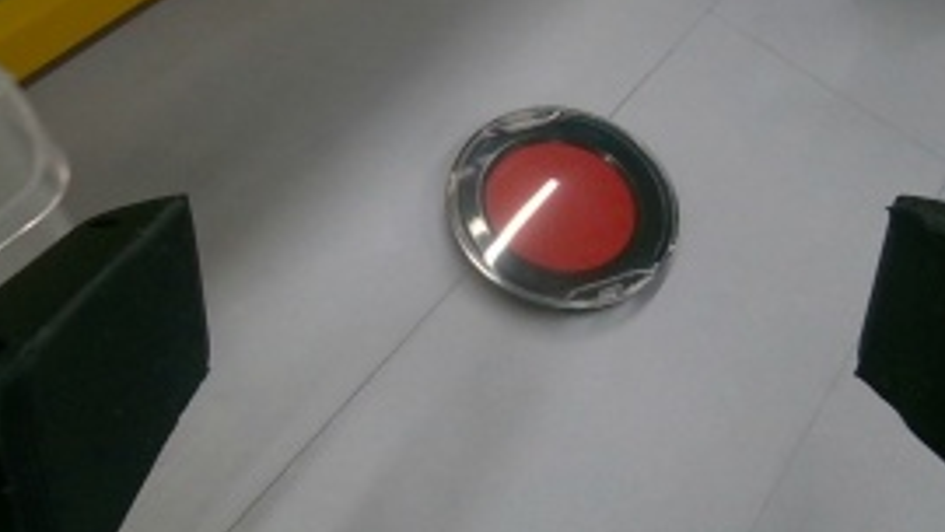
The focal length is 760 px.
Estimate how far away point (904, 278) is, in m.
0.09
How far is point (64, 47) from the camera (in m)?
0.20
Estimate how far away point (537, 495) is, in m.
0.17
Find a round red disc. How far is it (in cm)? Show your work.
Location: (561, 201)
Opposite edges: (484, 206), (635, 206)
Size in pixels = 635 - 484 = 151 px
True size ≈ 4.1 cm
Depth = focal length · true size / size in pixels = 760 · 4.1 / 151 = 20.6 cm
